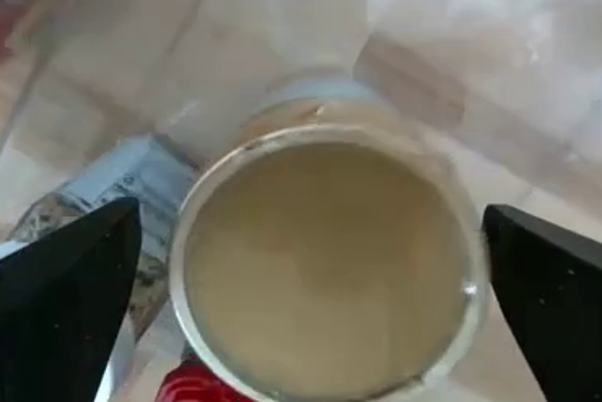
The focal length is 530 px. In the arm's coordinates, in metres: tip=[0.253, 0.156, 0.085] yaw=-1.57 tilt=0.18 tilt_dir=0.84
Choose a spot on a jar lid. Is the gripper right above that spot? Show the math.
Jar lid: pixel (324, 266)
Where the gripper would land: (317, 224)
Error right in the picture ≈ 0.001 m
Error up in the picture ≈ -0.005 m
Picture right, in the arm's axes = (cos(yaw), sin(yaw)) = (cos(-1.57), sin(-1.57)) = (0.001, -1.000)
Picture up, in the arm's axes = (-sin(yaw), cos(yaw)) = (1.000, 0.001)
Move = error right · picture right + error up · picture up = 0.001 · (0.001, -1.000) + (-0.005) · (1.000, 0.001) = (-0.005, -0.001) m
Target = tip + move = (0.253, 0.156) + (-0.005, -0.001) = (0.248, 0.155) m
Length of the move = √((-0.005)² + (-0.001)²) = 0.005 m
Lined up (within 0.02 m)? 0.005 < 0.02, so yes
